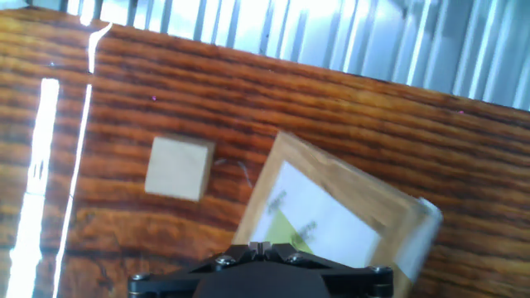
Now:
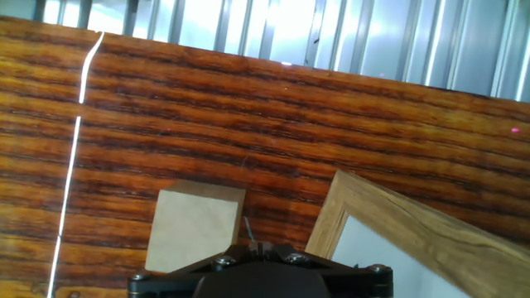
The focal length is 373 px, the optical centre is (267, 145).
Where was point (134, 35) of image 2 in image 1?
[135, 25]
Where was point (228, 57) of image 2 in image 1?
[205, 45]
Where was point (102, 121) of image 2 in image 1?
[110, 88]
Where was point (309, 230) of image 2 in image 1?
[258, 172]
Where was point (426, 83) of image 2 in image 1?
[345, 70]
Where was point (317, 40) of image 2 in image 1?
[268, 35]
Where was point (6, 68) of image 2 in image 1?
[40, 46]
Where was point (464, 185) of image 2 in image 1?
[367, 143]
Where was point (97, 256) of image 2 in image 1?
[107, 185]
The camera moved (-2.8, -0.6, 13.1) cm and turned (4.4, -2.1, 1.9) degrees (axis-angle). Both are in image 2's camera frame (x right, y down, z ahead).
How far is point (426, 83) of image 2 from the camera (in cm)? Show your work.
Same point in image 1: (345, 70)
Lens distortion: small
With the camera's turn undone = (345, 70) rotated by (-4.4, 2.1, -1.9) degrees = (356, 96)
Parallax in x = 356 - 426 = -70 px
Pixels from centre = 356 - 267 = 89 px
Depth = (focal length * move right - pixels from centre * move ahead) / parallax = (373 * (-2.8) - 89 * 13.1) / (-70) = (-1044.4 - 1165.9) / (-70) = -2210.3 / (-70) = 31.6 cm
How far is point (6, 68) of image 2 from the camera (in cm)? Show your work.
Same point in image 1: (40, 46)
Lens distortion: small
With the camera's turn undone = (40, 46) rotated by (-4.4, 2.1, -1.9) degrees = (59, 85)
Parallax in x = 59 - 6 = 53 px
Pixels from centre = 59 - 267 = -208 px
Depth = (focal length * move right - pixels from centre * move ahead) / parallax = (373 * (-2.8) - (-208) * 13.1) / 53 = (-1044.4 - (-2724.8)) / 53 = 1680.4 / 53 = 31.7 cm
